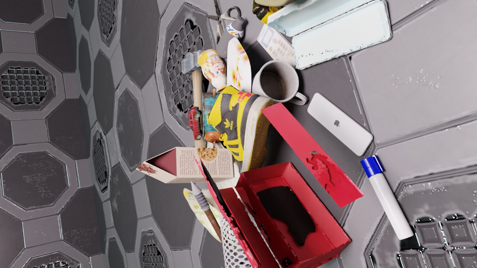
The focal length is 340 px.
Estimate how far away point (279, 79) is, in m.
0.656
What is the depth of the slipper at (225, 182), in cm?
89.7
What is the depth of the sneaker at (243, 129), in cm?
71.4
